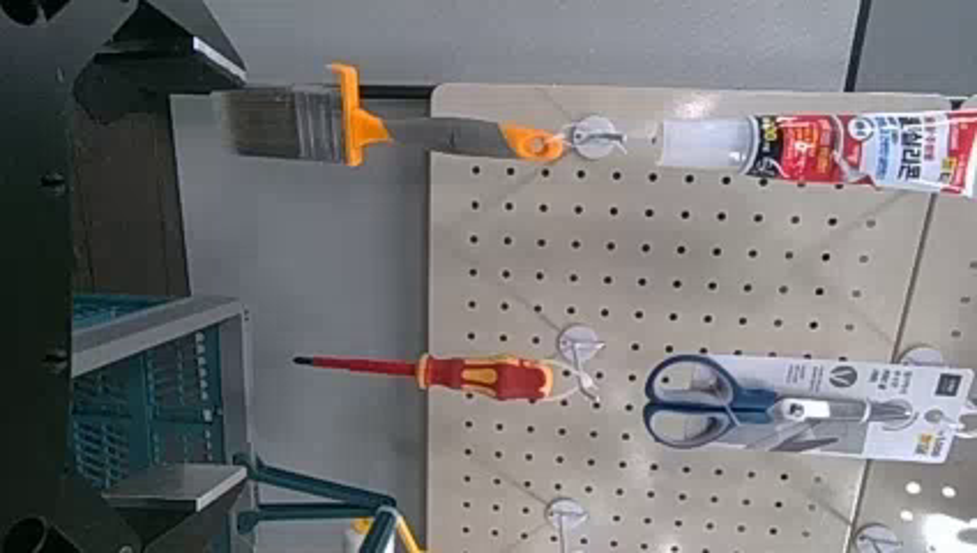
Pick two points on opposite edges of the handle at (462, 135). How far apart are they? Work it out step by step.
Real size ≈ 12.9 cm
Edge pixels: (385, 127), (563, 147)
Size in the image = √((563 - 385)² + (147 - 127)²) = 179 px
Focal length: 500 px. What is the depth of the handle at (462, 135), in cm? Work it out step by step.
Depth = focal length · real size / size in the image = 500 · 12.9 / 179 = 36.0 cm
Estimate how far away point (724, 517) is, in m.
0.462
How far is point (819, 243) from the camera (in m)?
0.401
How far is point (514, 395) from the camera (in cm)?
36.4
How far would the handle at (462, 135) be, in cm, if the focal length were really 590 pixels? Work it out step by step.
Depth = focal length · real size / size in the image = 590 · 12.9 / 179 = 42.5 cm
